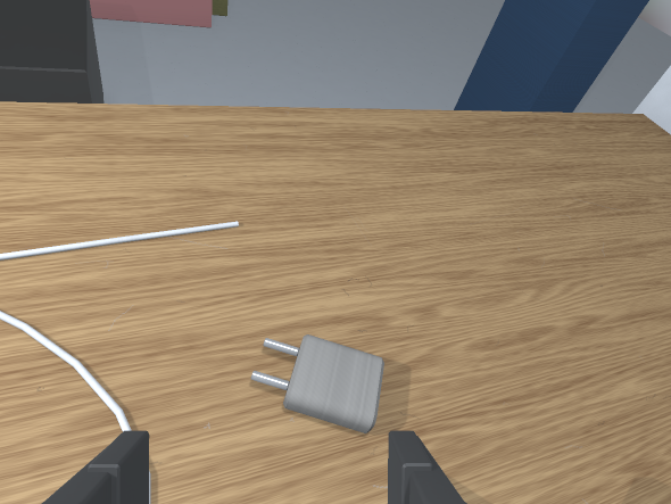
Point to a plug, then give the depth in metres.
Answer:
(330, 382), 0.211 metres

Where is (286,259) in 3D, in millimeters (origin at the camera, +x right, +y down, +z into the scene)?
(-31, 5, 277)

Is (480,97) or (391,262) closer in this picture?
(391,262)

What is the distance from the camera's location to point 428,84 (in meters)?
2.263

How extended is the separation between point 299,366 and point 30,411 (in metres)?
0.115

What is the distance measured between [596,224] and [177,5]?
2173 millimetres

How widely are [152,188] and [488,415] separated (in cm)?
24.2

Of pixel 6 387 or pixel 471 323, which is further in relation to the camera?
pixel 471 323

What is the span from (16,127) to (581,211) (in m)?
0.441

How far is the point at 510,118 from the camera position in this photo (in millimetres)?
484

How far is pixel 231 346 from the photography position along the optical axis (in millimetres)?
229

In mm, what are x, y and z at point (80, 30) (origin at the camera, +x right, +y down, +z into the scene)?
(-643, -558, 1114)

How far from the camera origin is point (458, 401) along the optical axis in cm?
23.9

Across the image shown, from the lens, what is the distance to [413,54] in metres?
2.489

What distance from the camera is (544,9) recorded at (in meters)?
1.214

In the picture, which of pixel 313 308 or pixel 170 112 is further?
pixel 170 112

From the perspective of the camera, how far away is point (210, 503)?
0.592 feet

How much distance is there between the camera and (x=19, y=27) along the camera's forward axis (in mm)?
1057
